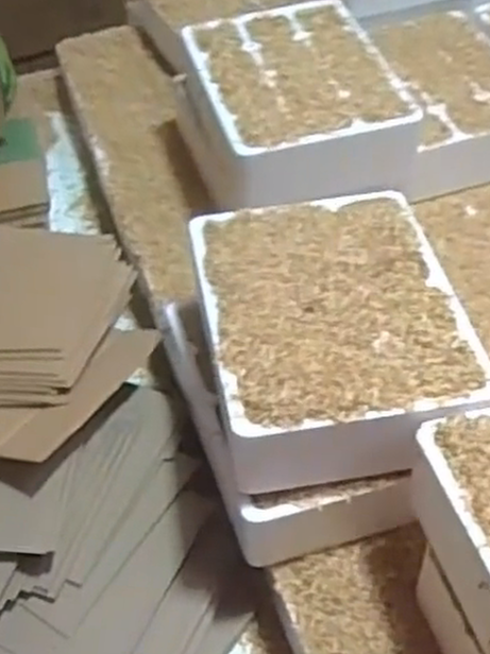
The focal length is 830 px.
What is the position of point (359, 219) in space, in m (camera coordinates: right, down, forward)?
(0.095, -0.087, 0.704)

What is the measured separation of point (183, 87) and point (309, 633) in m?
0.669

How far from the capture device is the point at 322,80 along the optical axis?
0.878 metres

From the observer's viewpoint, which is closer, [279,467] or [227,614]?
[279,467]

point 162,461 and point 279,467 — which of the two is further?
point 162,461

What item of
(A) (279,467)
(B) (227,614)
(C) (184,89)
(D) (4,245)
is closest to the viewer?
(A) (279,467)

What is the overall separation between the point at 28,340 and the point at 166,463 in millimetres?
286

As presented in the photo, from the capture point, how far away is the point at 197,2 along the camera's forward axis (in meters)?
1.168

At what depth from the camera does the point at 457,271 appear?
0.868 meters

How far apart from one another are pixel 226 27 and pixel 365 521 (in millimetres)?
589

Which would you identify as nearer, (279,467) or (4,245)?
(279,467)

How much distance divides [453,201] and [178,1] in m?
0.485

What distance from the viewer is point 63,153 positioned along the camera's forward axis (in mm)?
1196

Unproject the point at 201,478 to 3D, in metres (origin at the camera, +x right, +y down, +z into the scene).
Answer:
(-0.038, 0.131, 0.702)

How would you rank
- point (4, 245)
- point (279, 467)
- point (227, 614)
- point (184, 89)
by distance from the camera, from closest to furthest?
point (279, 467), point (227, 614), point (4, 245), point (184, 89)

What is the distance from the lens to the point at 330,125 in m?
0.824

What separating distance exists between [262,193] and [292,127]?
70 millimetres

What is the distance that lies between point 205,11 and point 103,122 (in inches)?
8.10

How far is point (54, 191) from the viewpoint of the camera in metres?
1.133

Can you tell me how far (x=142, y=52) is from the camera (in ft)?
4.041

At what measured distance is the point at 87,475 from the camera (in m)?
0.691

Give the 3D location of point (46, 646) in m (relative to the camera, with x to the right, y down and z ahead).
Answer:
(-0.158, 0.253, 0.631)

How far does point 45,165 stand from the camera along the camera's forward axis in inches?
45.75
